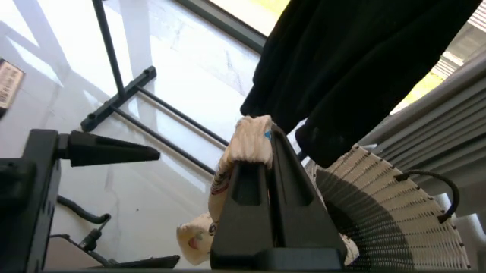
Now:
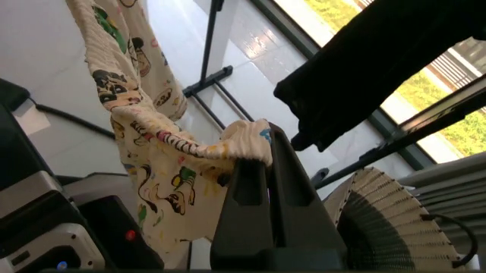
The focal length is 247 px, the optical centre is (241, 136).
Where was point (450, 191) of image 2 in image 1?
[410, 140]
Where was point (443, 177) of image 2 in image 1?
[401, 126]
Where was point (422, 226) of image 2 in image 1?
[399, 187]
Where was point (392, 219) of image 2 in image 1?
[367, 188]
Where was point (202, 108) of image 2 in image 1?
[130, 123]
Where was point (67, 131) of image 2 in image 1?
out of view
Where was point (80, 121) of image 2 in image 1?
out of view
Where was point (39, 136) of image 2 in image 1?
out of view
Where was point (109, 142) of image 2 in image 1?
hidden
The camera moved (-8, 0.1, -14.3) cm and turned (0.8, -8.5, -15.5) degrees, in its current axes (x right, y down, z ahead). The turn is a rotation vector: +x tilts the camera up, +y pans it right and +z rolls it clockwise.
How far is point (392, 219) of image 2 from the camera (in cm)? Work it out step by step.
Same point in image 1: (367, 188)
Lens distortion: small
Corrected for the turn = (367, 188) rotated by (-0.8, 8.5, 15.5) degrees = (396, 236)
Shift in y = 236 - 219 = 17 px
Pixels from centre = 236 - 136 = 100 px
Depth = (focal length · move down - pixels from centre · move ahead) / shift = (247 · 0.1 - 100 · (-14.3)) / 17 = (24.7 - (-1430)) / 17 = 1454.7 / 17 = 85.6 cm
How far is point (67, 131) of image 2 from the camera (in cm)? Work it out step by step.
Same point in image 1: out of view, so can't triangulate
Depth by eye ≈ 98.2 cm
